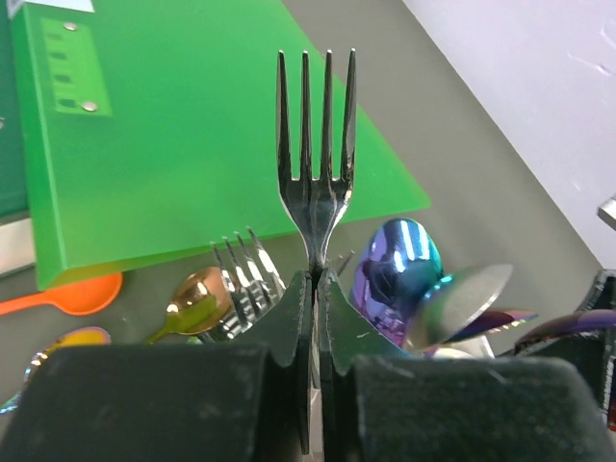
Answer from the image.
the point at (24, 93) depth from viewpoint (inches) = 8.9
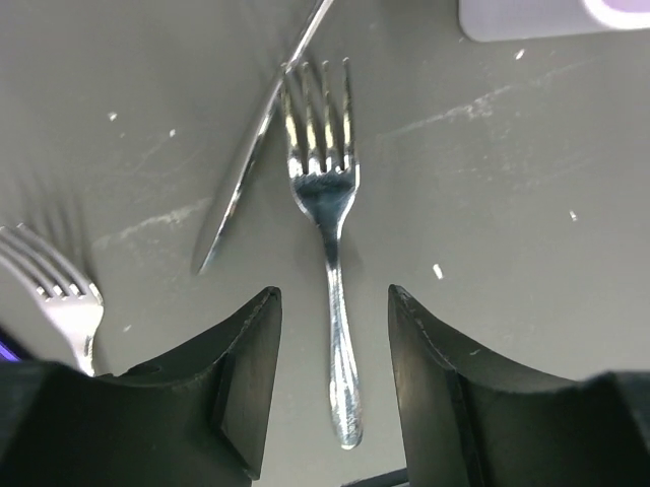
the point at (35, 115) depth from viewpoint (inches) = 5.5
